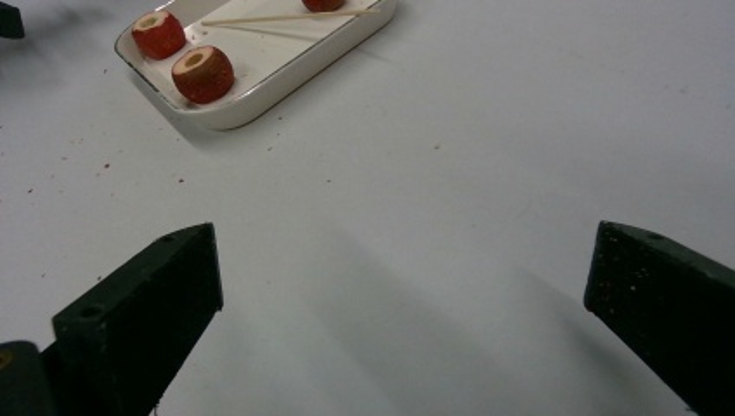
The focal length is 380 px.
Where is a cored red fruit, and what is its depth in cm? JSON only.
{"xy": [160, 39], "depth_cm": 23.9}
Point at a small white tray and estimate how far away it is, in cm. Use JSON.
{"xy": [279, 52], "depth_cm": 22.0}
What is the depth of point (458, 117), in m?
0.163
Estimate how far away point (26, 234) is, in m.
0.180
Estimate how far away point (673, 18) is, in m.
0.170
